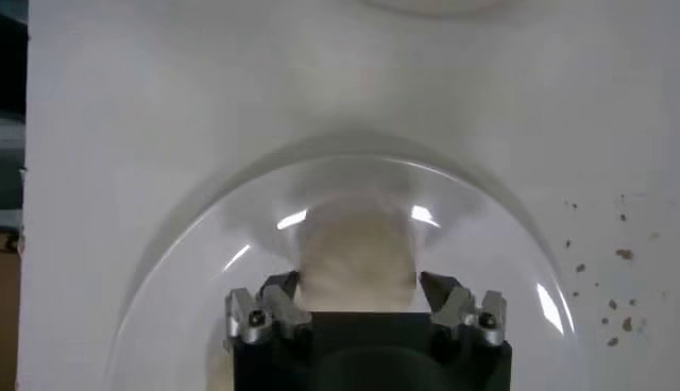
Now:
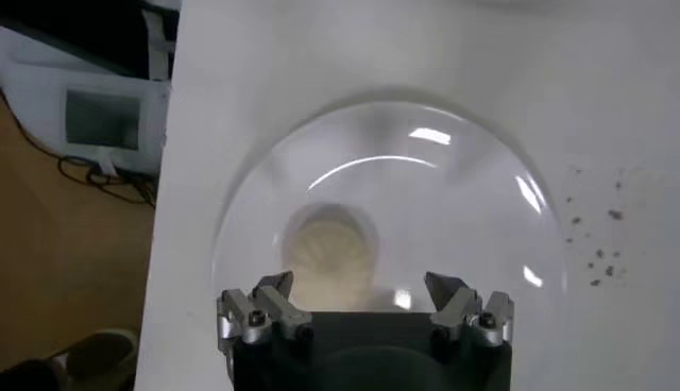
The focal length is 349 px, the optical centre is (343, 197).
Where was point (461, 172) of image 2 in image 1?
[434, 232]
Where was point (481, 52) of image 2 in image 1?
[440, 74]
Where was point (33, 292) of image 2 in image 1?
out of view
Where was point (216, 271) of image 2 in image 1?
out of view
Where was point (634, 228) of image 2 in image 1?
[648, 267]
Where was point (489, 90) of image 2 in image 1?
[455, 121]
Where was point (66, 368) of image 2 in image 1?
out of view
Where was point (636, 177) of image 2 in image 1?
[642, 205]
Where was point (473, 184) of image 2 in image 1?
[450, 244]
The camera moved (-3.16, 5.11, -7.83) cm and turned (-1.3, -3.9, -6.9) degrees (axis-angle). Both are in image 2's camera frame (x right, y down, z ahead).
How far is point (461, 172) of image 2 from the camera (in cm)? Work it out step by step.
Match in image 1: (434, 232)
Lens distortion: small
With the camera's turn undone = (434, 232) rotated by (1.3, 3.9, 6.9) degrees = (455, 237)
Shift in y = 237 - 172 = 65 px
Pixels from centre = 237 - 197 = 40 px
Depth = (focal length · move down - pixels from centre · move ahead) / shift = (349 · 5.11 - 40 · (-7.83)) / 65 = (1783.39 - (-313.2)) / 65 = 2096.59 / 65 = 32.3 cm
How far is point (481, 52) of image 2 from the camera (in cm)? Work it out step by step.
Match in image 1: (440, 74)
Lens distortion: small
With the camera's turn undone = (440, 74) rotated by (1.3, 3.9, 6.9) degrees = (482, 77)
Shift in y = 77 - 52 = 25 px
Pixels from centre = 77 - 197 = -120 px
Depth = (focal length · move down - pixels from centre · move ahead) / shift = (349 · 5.11 - (-120) · (-7.83)) / 25 = (1783.39 - 939.6) / 25 = 843.79 / 25 = 33.8 cm
